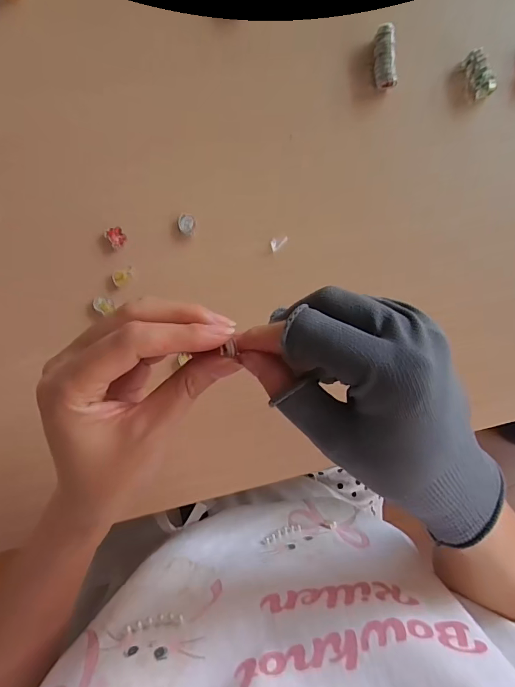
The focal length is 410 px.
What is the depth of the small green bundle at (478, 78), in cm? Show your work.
Edges: (469, 52), (487, 97)
Physical size ≈ 3.8 cm
Size in pixels = √((487 - 469)² + (97 - 52)²) = 48 px
Depth = focal length × physical size / size in pixels = 410 × 3.8 / 48 = 32.5 cm
